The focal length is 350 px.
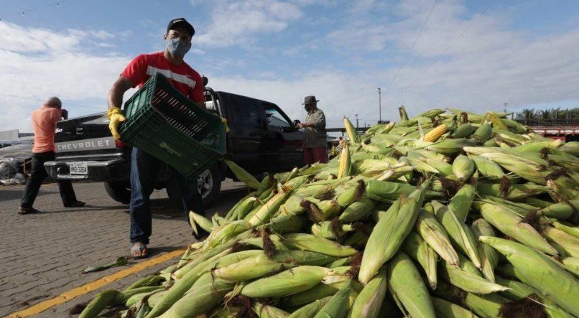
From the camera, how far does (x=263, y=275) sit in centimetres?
178

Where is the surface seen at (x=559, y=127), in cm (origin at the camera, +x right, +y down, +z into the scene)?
(1144, -134, 1495)

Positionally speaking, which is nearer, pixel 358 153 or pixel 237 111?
pixel 358 153

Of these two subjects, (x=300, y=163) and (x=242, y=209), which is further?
(x=300, y=163)

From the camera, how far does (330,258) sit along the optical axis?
6.29 ft

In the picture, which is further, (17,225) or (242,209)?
(17,225)

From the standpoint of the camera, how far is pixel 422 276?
1.77 metres

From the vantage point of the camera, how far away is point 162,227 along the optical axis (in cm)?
507

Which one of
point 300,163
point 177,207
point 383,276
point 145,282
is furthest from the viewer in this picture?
point 300,163

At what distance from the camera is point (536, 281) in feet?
5.35

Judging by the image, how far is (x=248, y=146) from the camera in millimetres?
6871

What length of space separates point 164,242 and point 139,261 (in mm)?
684

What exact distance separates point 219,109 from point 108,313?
4.62 metres

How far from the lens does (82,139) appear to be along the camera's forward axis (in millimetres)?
5730

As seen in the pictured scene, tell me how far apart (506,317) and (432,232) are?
18.3 inches

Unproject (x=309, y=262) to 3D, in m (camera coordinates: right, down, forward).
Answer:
(0.11, 0.55, 1.87)

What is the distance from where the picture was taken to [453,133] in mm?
3367

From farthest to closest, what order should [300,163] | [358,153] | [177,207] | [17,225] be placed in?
[300,163]
[177,207]
[17,225]
[358,153]

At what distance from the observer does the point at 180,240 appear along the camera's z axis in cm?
439

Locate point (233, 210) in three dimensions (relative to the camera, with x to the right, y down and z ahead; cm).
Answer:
(-48, 44, 300)

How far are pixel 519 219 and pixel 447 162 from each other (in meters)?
0.86

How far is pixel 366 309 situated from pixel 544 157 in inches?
89.4

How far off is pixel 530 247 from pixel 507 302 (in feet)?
1.53
